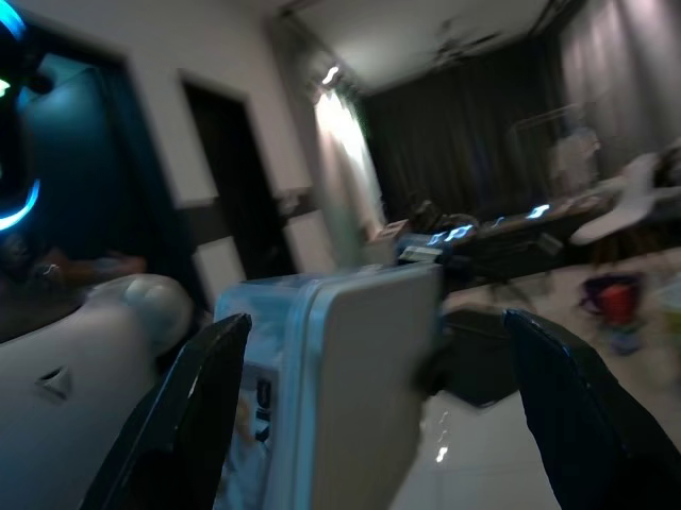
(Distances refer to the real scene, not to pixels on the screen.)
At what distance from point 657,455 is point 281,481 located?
166 millimetres

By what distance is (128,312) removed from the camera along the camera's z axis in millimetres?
329

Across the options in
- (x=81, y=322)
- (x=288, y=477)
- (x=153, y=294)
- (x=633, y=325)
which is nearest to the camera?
(x=288, y=477)

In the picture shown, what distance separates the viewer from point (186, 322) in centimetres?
39.9

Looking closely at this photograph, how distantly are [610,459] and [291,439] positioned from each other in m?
0.150

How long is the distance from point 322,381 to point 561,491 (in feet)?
0.415

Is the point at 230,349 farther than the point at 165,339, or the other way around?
the point at 165,339

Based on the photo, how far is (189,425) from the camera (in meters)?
0.071

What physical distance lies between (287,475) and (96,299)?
0.676 ft

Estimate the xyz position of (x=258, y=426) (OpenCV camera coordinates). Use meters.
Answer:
(-0.038, 0.084, 0.200)

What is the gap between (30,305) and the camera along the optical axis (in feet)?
0.832

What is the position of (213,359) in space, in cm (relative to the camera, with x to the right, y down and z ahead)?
(-2.5, 2.2, 8.3)

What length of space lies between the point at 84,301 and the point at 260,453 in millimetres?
181

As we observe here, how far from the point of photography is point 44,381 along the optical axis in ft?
0.748

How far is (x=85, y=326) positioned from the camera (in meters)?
0.271

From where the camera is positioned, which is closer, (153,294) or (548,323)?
(548,323)

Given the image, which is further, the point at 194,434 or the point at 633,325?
the point at 633,325

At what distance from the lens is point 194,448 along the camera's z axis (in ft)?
0.236

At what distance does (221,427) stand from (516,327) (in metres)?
0.068

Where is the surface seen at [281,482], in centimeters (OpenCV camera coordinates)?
(-2.6, 10.6, 19.3)

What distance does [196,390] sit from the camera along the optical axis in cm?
7.4

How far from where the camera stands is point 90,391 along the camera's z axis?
0.829 feet

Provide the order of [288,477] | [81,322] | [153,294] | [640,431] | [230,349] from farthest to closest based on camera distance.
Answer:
1. [153,294]
2. [81,322]
3. [288,477]
4. [230,349]
5. [640,431]
